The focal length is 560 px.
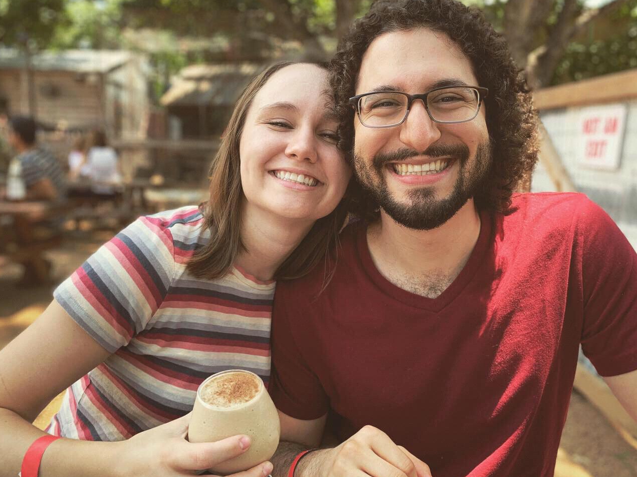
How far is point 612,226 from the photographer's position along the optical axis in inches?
61.3

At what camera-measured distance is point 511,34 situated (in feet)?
18.4

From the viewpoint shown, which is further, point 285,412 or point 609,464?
point 609,464

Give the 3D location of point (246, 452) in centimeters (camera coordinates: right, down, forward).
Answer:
(-15, 43, 115)

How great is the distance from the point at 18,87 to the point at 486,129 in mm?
26827

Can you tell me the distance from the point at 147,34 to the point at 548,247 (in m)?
10.1

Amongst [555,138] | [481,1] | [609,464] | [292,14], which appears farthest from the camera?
[481,1]

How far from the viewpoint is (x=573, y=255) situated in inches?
60.2

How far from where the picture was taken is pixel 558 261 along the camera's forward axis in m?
1.52

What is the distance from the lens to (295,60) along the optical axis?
185 cm

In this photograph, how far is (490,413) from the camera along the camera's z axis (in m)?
1.50

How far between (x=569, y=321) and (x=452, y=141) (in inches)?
23.1

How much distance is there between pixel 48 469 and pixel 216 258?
2.11 feet

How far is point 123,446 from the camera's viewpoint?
4.04 feet

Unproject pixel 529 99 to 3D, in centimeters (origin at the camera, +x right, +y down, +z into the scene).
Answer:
(76, -50, 204)

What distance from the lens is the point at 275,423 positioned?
122 centimetres

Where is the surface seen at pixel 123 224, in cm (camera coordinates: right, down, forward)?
(-351, -25, 1011)

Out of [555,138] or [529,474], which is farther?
[555,138]

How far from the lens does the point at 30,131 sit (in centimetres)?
629

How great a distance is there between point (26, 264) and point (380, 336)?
19.6 ft

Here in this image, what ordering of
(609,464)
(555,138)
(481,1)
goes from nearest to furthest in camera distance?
(609,464) < (555,138) < (481,1)

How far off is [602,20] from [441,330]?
39.4ft

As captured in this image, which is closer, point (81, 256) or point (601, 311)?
point (601, 311)
